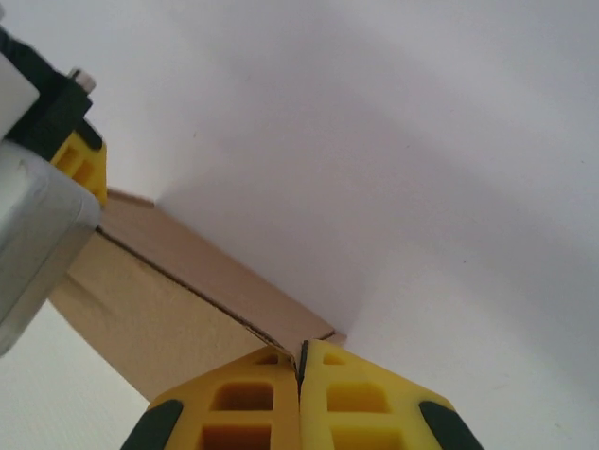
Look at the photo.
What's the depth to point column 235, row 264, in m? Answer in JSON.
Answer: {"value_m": 0.223}
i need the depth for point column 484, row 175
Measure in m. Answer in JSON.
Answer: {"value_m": 0.205}
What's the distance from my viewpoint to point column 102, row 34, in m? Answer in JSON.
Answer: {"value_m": 0.299}
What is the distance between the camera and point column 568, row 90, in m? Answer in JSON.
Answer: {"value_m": 0.203}
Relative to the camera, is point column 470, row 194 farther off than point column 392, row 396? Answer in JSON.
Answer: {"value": true}
